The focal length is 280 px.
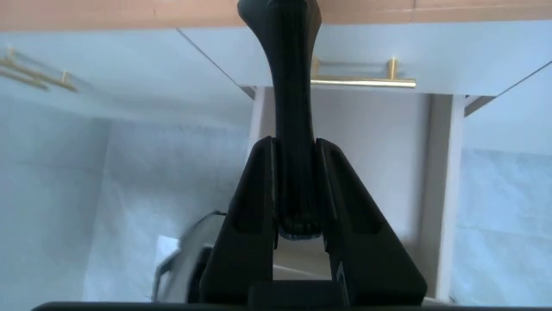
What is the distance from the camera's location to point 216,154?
1.149m

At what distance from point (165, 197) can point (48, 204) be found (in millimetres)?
399

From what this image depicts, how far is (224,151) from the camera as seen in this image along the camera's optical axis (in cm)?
114.0

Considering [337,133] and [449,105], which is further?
[337,133]

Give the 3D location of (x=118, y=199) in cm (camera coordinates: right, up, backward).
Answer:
(-69.5, -19.3, -124.4)

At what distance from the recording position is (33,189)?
95.6 cm

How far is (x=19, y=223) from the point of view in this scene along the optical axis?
0.926 m

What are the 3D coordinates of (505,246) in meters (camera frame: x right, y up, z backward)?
(0.706, -0.277, -0.848)

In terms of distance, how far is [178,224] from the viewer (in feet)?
3.806

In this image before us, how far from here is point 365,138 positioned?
2.081 ft

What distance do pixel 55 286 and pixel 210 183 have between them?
0.699 metres

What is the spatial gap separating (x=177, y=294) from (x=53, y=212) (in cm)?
62.3

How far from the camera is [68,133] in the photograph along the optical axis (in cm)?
105.5

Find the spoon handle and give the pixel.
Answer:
(289, 112)

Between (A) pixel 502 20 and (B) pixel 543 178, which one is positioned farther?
(B) pixel 543 178

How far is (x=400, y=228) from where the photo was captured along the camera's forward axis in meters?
0.592

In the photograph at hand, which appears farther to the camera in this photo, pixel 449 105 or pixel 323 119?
pixel 323 119

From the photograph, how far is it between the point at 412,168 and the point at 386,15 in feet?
1.423
